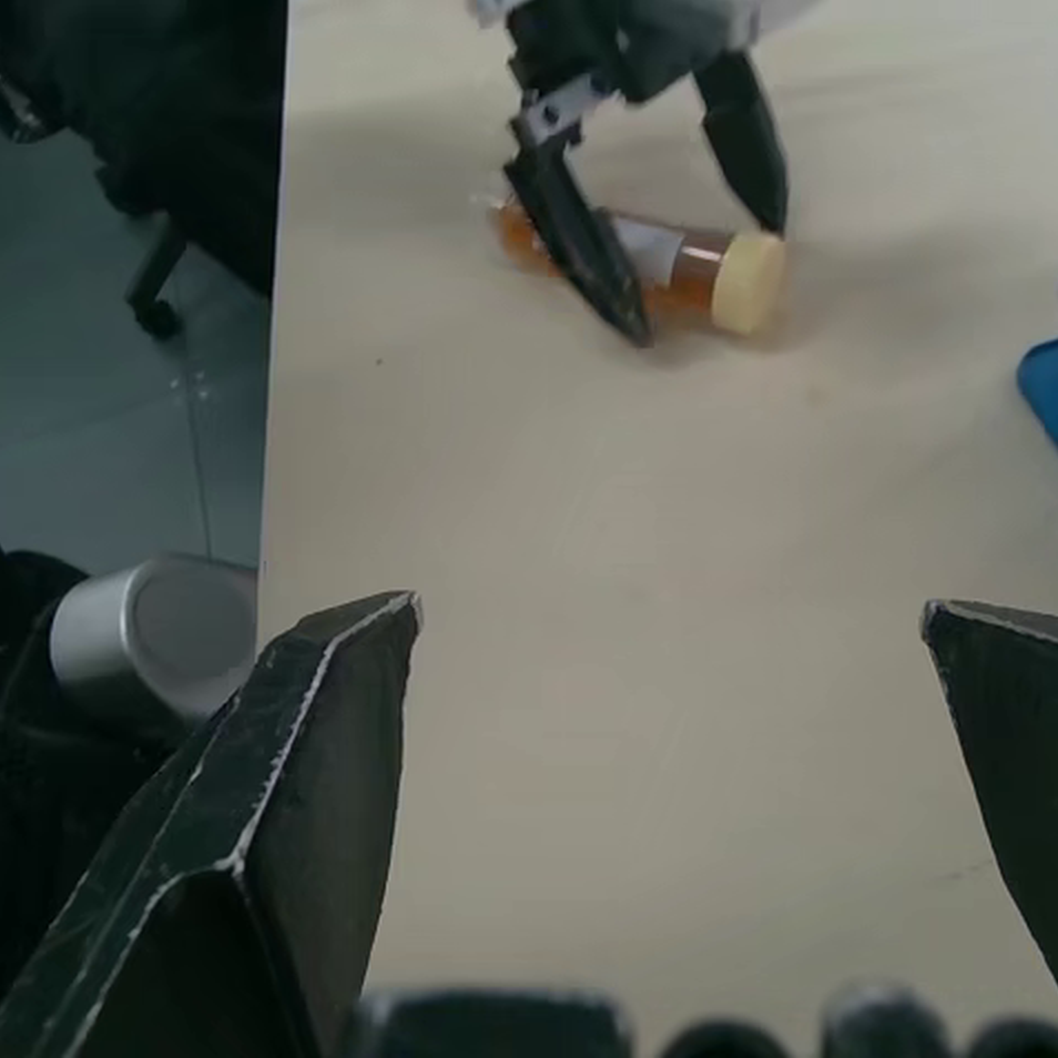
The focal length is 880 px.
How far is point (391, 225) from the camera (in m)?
0.345
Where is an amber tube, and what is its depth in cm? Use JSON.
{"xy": [710, 276], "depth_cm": 29.3}
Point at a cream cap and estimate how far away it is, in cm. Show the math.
Position in the image: (755, 260)
Edges: (734, 331), (764, 233)
Span in pixels = sqrt((764 - 734)**2 + (331 - 233)**2) = 102 px
Actual span ~ 3.3 cm
Depth = focal length * actual span / span in pixels = 880 * 3.3 / 102 = 28.5 cm
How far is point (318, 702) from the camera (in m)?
0.068
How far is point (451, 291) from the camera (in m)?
0.323
